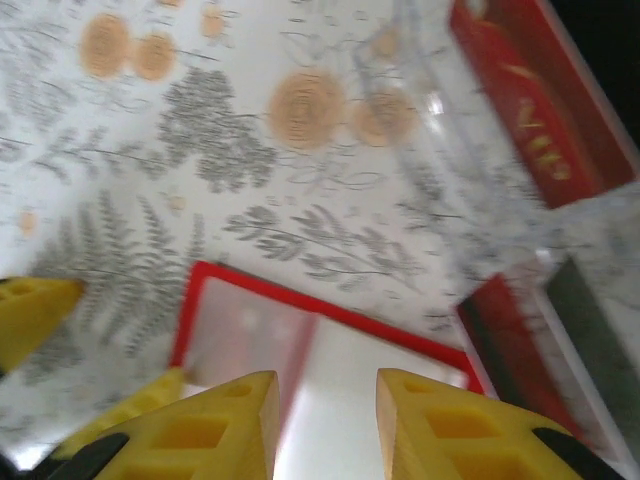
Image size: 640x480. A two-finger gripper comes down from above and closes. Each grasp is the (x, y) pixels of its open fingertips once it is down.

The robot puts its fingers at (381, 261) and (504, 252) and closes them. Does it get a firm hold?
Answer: No

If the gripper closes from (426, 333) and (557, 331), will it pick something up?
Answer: Yes

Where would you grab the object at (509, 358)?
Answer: [[452, 373], [554, 341]]

